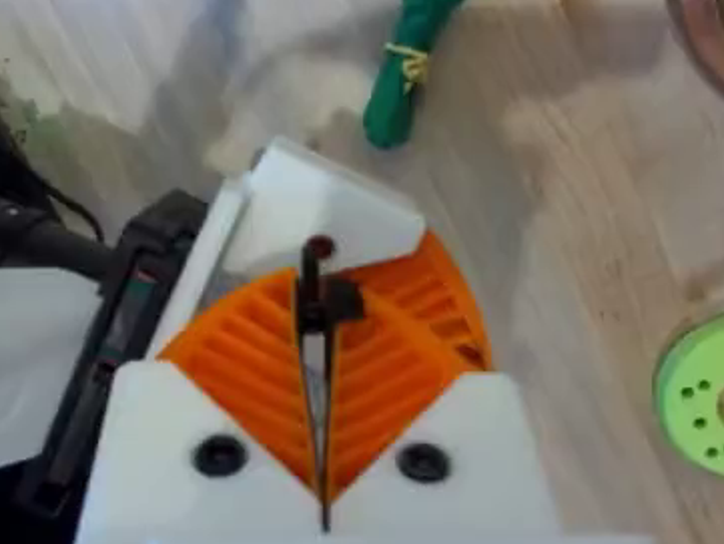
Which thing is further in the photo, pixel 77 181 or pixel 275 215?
pixel 77 181

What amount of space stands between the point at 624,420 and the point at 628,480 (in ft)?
0.13

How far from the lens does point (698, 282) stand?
1.299 ft

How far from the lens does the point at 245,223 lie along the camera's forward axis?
0.21 metres

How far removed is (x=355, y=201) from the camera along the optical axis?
212 mm

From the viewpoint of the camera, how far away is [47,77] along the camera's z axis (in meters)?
0.38

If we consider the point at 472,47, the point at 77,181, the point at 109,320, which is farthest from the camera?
the point at 77,181

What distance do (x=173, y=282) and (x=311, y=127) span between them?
19.6 cm

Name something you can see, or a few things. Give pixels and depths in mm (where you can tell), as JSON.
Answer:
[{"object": "thin black screw", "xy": [313, 306]}, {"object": "holder", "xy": [702, 39], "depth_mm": 323}, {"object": "green vegetable", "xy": [418, 15], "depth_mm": 344}]

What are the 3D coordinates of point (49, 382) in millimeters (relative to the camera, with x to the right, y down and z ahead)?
(-90, 32, 204)

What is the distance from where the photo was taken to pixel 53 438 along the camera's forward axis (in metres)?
0.21

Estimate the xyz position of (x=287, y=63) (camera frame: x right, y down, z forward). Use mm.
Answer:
(-38, -107, 374)

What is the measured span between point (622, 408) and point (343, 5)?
0.26 meters

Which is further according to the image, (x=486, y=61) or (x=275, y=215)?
(x=486, y=61)

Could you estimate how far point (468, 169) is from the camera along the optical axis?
38.5 centimetres

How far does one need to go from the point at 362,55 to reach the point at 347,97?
2.2 centimetres

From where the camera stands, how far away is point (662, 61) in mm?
365

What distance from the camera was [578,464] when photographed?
0.43 m
